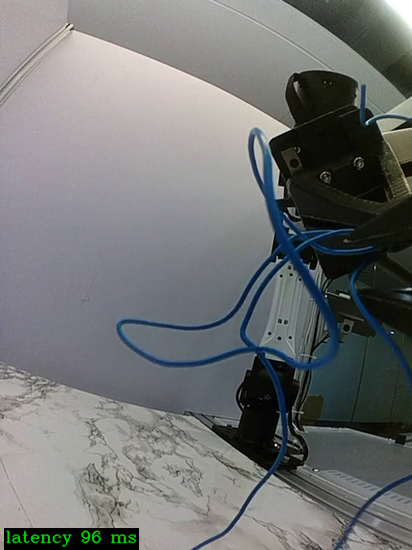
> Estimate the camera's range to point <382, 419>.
roughly 280.1 cm
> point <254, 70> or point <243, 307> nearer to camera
point <243, 307>
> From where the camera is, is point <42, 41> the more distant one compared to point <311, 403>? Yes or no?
no
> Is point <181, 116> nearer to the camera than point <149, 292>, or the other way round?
point <149, 292>
